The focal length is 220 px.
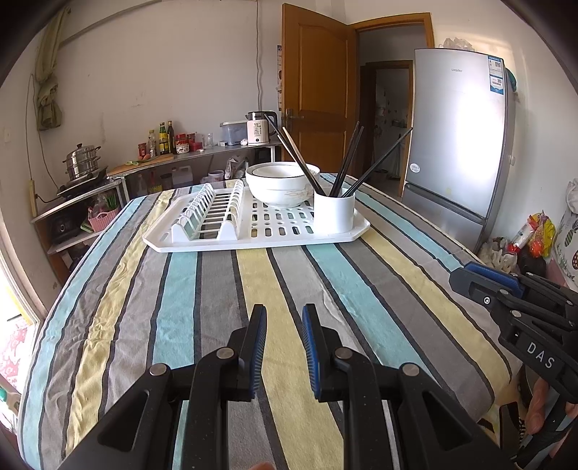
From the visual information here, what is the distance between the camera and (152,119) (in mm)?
1214

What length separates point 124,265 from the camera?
0.962ft

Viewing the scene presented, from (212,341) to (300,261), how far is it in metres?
0.16

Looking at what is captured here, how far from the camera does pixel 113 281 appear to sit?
258 millimetres

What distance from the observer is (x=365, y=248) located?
33.6cm

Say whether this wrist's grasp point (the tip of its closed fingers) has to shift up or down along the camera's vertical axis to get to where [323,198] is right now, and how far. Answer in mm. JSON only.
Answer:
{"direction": "up", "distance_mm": 118}

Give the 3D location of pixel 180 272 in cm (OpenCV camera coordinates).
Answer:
(-14.7, 2.7, 28.2)

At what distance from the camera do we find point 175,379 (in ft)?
0.22

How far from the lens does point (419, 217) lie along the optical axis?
45.3cm

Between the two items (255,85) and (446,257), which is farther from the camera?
(255,85)

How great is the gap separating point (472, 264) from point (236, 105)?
74.99 inches

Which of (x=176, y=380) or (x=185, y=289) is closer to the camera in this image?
(x=176, y=380)

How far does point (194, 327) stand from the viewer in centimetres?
20.7

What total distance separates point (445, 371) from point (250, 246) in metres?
0.29

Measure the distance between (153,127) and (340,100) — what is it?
1.54m

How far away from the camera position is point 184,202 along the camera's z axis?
49.0cm

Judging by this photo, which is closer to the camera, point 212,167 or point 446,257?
point 446,257

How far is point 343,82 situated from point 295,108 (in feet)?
1.90

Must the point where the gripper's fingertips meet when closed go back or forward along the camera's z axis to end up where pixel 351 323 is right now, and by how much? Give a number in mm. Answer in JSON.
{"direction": "forward", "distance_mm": 85}

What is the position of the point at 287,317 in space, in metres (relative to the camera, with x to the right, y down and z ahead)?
(0.001, 0.067, 0.224)

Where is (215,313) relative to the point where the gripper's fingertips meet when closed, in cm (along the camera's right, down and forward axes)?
(-7.6, 3.0, 9.5)

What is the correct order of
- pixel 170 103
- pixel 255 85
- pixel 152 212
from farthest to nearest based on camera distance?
pixel 255 85
pixel 170 103
pixel 152 212

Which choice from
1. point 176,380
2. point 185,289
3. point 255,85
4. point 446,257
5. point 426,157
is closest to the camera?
point 176,380

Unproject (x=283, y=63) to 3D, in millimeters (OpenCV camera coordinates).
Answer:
(-22, -1359, 1165)

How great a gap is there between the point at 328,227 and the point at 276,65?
1.95 meters

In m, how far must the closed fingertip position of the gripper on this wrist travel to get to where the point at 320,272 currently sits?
0.16

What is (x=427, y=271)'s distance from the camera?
287 mm
